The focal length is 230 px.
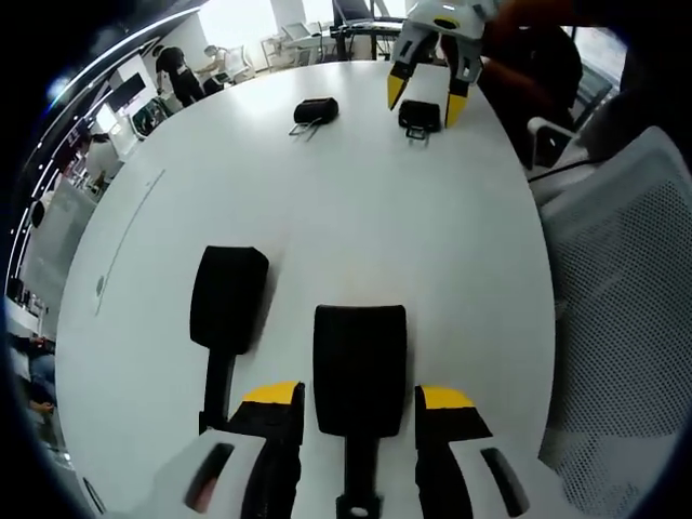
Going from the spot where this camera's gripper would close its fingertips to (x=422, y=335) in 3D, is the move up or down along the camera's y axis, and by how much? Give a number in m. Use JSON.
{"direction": "up", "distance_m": 0.020}

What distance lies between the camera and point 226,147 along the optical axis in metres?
0.26

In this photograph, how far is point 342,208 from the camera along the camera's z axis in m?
0.18

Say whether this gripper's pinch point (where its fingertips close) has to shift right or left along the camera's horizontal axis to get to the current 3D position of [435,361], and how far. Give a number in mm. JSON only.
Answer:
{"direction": "right", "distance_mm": 46}

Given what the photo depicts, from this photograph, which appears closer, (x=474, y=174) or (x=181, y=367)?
(x=181, y=367)

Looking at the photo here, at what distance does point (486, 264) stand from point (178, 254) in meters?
0.29

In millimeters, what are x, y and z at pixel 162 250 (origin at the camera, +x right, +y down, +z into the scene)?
(-225, -29, 196)

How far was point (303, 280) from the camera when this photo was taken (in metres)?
0.16

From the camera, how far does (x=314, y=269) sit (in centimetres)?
16.4

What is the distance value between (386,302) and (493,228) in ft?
0.36

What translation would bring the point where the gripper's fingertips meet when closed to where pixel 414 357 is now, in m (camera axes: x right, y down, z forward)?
(0.033, -0.007, 0.018)

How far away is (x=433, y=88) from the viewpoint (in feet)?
0.91

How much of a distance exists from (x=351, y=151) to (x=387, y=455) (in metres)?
0.26

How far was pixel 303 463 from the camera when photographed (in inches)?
4.37

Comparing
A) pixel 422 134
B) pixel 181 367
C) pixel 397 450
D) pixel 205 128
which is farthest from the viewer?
pixel 205 128

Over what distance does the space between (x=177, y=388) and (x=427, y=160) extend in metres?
0.32

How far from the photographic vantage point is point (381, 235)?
16.9 centimetres

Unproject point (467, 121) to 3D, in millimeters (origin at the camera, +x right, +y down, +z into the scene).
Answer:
(148, -203, 228)

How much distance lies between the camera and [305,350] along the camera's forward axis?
14.2 centimetres

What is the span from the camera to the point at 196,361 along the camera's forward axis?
14.4 centimetres

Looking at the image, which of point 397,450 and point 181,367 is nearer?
point 397,450

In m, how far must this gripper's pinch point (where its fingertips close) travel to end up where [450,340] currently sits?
0.06

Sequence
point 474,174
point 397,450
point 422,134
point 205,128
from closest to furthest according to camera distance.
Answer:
point 397,450
point 474,174
point 422,134
point 205,128

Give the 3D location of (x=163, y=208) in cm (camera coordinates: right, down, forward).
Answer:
(-27.1, -9.4, 22.8)

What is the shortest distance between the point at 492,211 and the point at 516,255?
0.04 meters

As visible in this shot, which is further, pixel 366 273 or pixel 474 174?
pixel 474 174

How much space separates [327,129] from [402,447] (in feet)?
1.04
